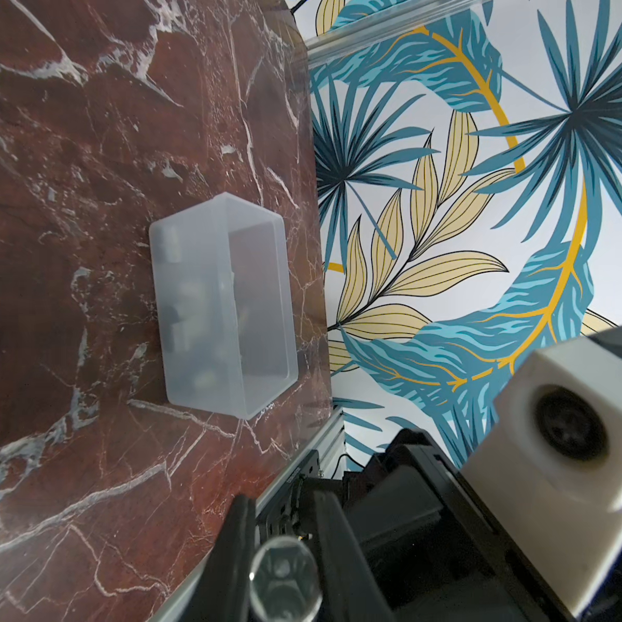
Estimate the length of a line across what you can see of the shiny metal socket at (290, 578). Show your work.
Actual span ≈ 1.3 cm
Endpoints: (249, 578), (318, 578)
Apparent span = 318 − 249 = 69 px
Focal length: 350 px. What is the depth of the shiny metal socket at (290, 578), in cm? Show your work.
Depth = focal length × actual span ÷ apparent span = 350 × 1.3 ÷ 69 = 6.6 cm
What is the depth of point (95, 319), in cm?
21.5
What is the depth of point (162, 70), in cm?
29.1
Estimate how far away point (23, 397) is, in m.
0.174
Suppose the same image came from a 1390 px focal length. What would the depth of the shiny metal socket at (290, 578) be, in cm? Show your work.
Depth = focal length × actual span ÷ apparent span = 1390 × 1.3 ÷ 69 = 26.2 cm
